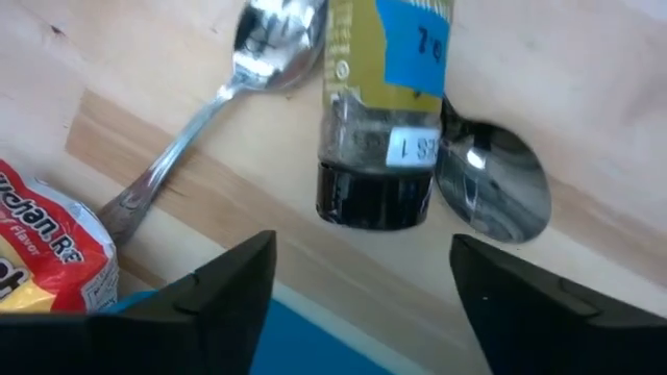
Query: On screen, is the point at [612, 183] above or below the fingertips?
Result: above
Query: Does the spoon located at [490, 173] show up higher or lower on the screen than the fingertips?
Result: higher
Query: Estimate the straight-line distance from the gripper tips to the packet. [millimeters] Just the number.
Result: 136
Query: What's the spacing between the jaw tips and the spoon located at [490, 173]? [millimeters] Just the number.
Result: 74
